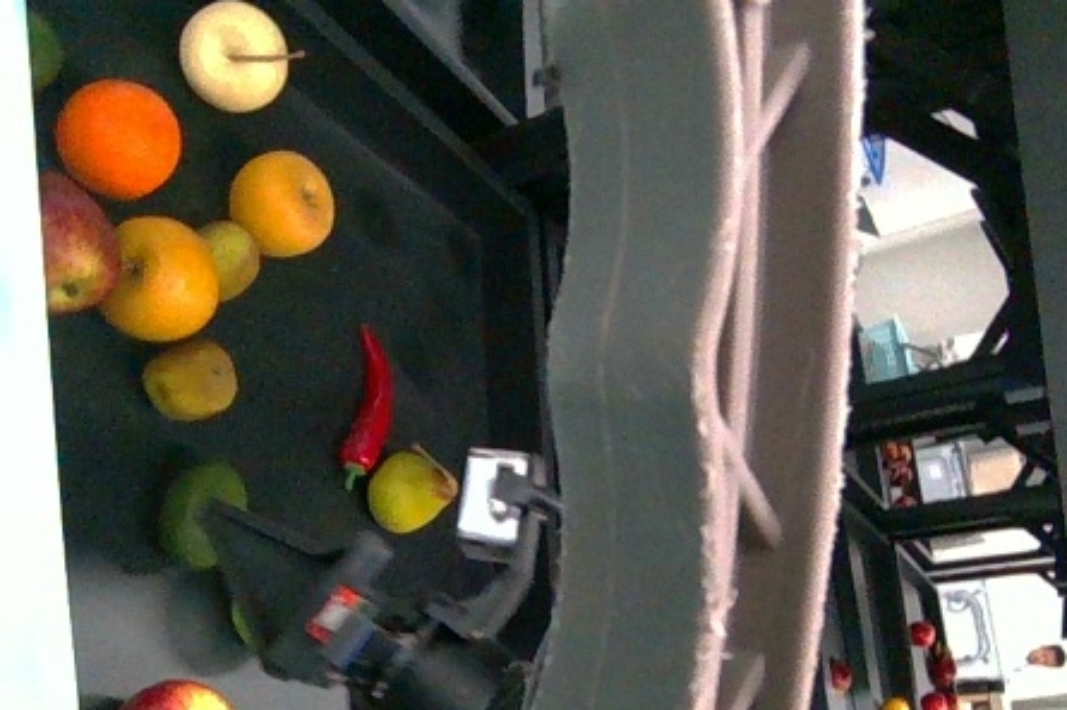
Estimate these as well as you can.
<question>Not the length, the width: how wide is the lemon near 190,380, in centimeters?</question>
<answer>About 5.9 cm</answer>
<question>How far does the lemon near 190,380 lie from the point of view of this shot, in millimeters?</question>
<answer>About 638 mm</answer>
